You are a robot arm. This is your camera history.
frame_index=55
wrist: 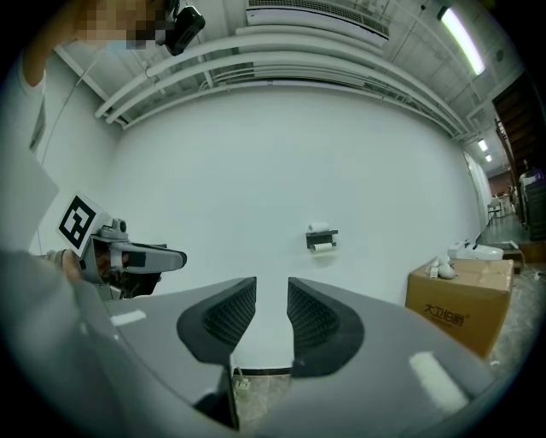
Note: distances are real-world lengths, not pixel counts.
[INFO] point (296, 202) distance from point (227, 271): 599 mm
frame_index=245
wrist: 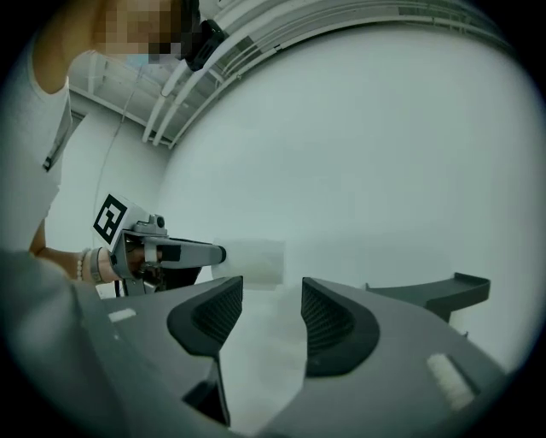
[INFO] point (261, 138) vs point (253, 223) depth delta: 67 mm
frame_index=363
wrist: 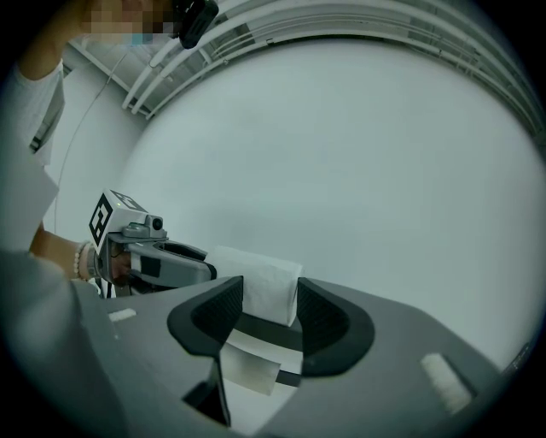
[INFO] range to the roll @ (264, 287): 115 mm
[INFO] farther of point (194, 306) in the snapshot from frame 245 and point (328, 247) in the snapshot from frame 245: point (328, 247) in the snapshot from frame 245
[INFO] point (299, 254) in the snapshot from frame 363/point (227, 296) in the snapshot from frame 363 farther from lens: point (299, 254) in the snapshot from frame 363
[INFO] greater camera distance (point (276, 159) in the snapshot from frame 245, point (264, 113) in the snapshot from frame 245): point (264, 113) in the snapshot from frame 245
